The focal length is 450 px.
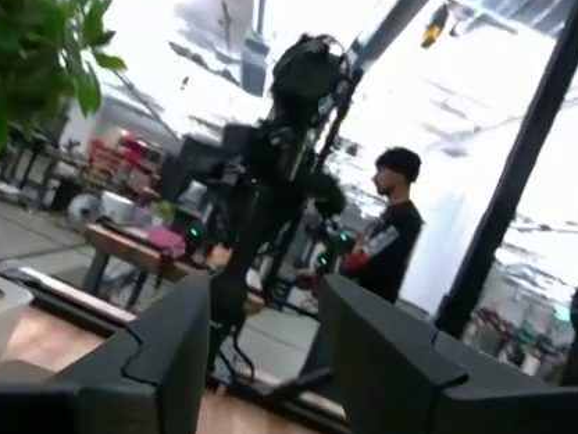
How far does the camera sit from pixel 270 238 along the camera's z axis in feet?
1.723

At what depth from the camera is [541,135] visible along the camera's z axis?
2.670 feet

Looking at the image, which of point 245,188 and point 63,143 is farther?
point 63,143

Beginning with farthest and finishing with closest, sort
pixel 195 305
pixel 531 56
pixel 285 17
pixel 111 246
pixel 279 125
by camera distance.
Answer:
pixel 285 17 > pixel 531 56 > pixel 111 246 > pixel 279 125 > pixel 195 305

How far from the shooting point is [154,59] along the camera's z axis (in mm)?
5084

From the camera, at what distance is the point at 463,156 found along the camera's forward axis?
4967 mm

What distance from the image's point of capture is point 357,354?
0.278 feet

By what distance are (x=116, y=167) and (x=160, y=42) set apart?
1587 millimetres

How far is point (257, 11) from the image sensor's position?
4.650 m

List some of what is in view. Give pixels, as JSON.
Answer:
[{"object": "person", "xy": [388, 228]}]

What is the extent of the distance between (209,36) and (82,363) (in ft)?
18.037

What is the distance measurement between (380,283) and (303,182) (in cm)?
191.2

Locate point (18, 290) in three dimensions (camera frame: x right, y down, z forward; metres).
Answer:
(-0.359, 0.097, 0.556)

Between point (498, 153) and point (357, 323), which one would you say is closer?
point (357, 323)

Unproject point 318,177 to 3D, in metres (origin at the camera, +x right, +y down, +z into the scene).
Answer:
(0.030, -0.043, 0.495)

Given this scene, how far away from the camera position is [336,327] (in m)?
0.094

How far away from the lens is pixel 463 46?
406.3 centimetres

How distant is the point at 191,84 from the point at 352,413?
5.429 meters
